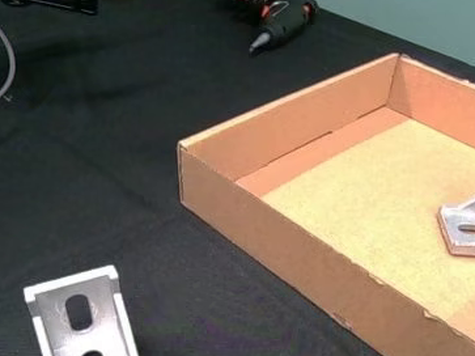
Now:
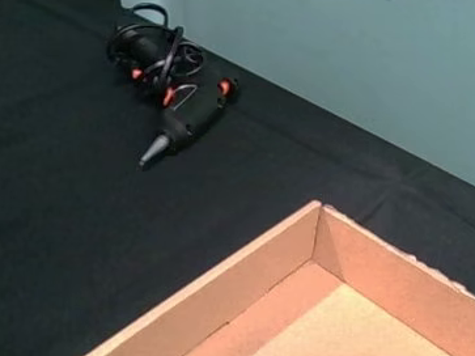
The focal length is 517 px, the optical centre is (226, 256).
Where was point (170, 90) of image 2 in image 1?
[266, 7]
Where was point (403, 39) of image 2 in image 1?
[437, 7]
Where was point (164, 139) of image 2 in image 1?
[266, 35]
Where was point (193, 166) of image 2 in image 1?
[287, 57]
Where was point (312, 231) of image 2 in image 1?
[389, 78]
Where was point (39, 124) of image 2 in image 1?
[164, 30]
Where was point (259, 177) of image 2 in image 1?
[339, 65]
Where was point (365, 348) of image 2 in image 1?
[430, 150]
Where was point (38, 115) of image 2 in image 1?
[161, 25]
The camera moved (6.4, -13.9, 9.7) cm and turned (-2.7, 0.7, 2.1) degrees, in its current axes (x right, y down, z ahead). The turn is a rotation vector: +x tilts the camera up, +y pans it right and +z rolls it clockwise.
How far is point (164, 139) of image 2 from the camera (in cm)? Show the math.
In image 1: (266, 35)
Lens distortion: small
Without the rotation = (266, 35) rotated by (2.7, -0.7, -2.1) degrees = (252, 5)
Parallax in y = 5 - 139 = -134 px
Pixels from centre = 5 - 256 = -251 px
Depth = (focal length * move down - pixels from centre * move ahead) / parallax = (517 * (-13.9) - (-251) * 9.7) / (-134) = (-7186.3 - (-2434.7)) / (-134) = -4751.6 / (-134) = 35.5 cm
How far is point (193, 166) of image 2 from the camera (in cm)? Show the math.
In image 1: (287, 57)
Lens distortion: small
Without the rotation = (287, 57) rotated by (2.7, -0.7, -2.1) degrees = (274, 27)
Parallax in y = 27 - 166 = -139 px
Pixels from centre = 27 - 256 = -229 px
Depth = (focal length * move down - pixels from centre * move ahead) / parallax = (517 * (-13.9) - (-229) * 9.7) / (-139) = (-7186.3 - (-2221.3)) / (-139) = -4965 / (-139) = 35.7 cm
